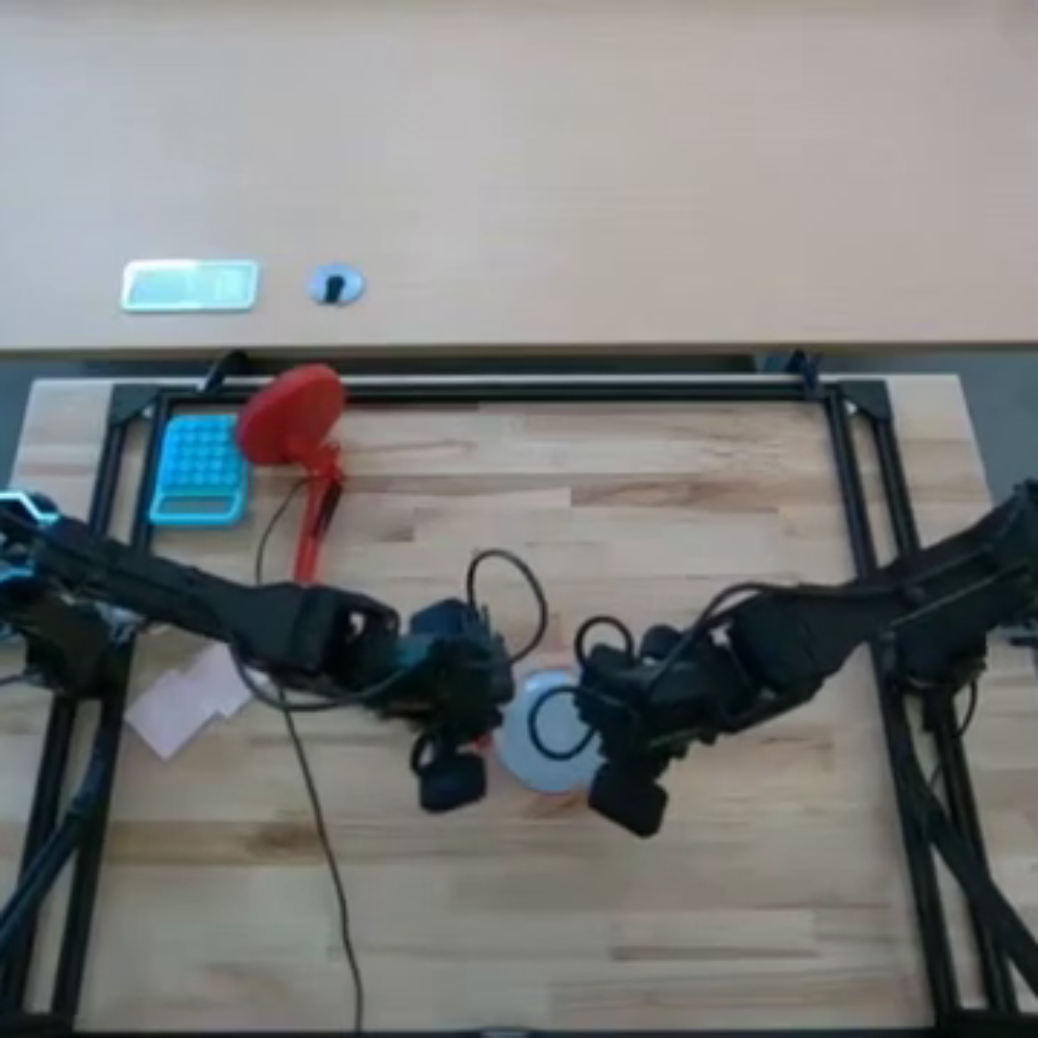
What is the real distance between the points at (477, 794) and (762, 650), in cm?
26.6
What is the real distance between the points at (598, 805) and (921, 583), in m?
0.294
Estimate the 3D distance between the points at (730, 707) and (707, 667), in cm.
3.2
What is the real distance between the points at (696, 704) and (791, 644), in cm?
8.0
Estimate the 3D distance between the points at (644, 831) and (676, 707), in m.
0.140
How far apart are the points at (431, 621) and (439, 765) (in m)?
0.134
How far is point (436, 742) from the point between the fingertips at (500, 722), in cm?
10.1
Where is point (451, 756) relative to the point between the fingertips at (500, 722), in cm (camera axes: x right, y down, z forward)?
-4.3, 0.5, -10.7
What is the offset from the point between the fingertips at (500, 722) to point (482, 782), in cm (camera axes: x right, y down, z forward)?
-1.7, 2.6, -11.2
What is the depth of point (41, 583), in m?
0.643
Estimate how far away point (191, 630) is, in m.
0.680
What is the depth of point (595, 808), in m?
0.731
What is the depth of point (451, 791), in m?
0.754
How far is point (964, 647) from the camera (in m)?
0.871
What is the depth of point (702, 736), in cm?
72.9
